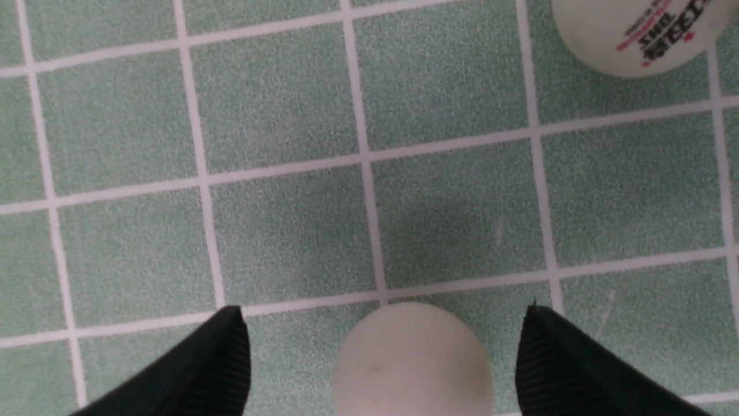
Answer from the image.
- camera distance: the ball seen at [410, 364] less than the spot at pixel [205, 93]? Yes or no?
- yes
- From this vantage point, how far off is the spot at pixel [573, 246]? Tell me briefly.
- I'd say 144 mm.
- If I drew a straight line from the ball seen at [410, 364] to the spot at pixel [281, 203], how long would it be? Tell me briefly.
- I get 61 mm.
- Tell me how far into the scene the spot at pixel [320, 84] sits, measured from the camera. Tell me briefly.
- Roughly 147 mm.
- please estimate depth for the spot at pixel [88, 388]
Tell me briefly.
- Approximately 155 mm.
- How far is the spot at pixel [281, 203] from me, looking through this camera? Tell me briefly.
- 149 mm or so.
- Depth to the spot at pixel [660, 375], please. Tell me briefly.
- The depth is 144 mm.
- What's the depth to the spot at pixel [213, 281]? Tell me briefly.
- Estimated at 151 mm.
